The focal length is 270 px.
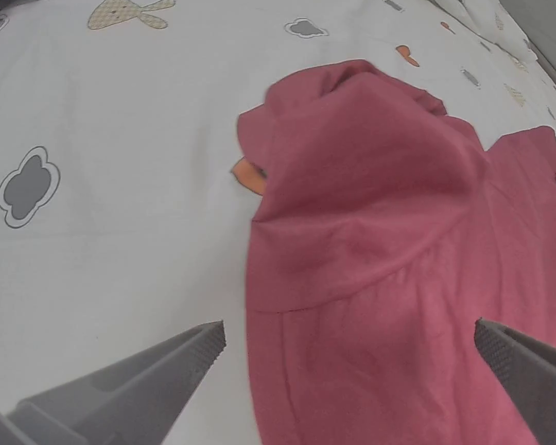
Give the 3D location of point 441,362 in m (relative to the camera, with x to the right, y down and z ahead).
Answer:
(0.091, 0.086, 0.129)

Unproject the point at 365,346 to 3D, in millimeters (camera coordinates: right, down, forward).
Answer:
(41, 64, 125)

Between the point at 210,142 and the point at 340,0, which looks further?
the point at 340,0

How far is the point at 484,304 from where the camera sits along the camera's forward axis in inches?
5.86

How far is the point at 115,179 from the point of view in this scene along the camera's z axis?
0.144 m

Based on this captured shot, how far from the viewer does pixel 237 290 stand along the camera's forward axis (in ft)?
0.444

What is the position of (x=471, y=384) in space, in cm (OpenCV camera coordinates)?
(11.4, 10.8, 12.7)

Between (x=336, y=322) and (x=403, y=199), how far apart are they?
7.2 cm

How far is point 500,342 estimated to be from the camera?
6.2 cm

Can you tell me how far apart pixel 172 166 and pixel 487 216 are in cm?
24.4

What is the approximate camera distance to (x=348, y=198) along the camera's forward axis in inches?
4.94

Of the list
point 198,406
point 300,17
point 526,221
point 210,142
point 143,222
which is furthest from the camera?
point 300,17

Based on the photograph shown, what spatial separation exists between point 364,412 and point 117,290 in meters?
0.131

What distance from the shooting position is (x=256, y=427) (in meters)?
0.112

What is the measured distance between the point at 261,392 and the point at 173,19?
287 mm

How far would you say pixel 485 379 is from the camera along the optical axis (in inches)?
5.08

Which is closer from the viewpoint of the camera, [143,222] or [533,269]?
[143,222]

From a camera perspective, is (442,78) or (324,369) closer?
(324,369)

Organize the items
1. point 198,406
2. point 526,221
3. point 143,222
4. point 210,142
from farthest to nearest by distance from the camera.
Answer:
point 526,221
point 210,142
point 143,222
point 198,406

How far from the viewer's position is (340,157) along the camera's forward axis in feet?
0.341

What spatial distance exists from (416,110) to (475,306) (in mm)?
141

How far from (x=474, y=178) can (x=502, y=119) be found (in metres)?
0.290

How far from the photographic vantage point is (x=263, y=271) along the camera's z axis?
135mm
